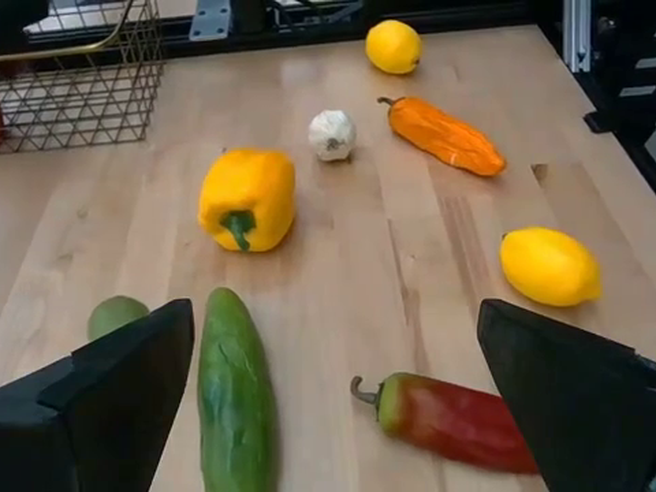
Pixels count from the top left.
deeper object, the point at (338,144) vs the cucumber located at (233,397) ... point at (338,144)
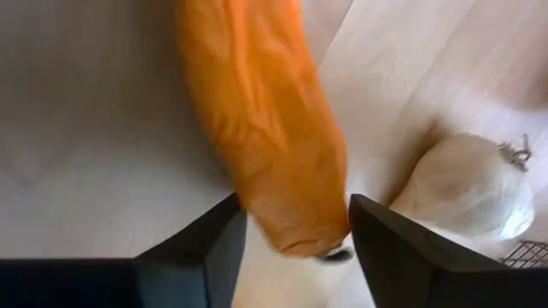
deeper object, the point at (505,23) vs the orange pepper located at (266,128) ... point at (505,23)
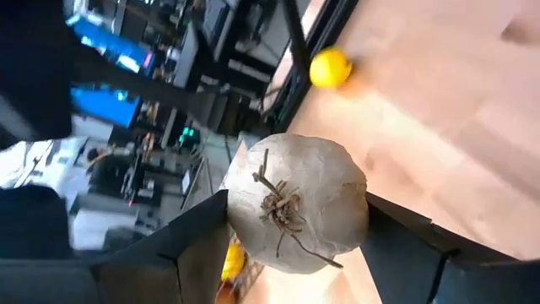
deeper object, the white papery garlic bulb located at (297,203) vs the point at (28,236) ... point at (28,236)
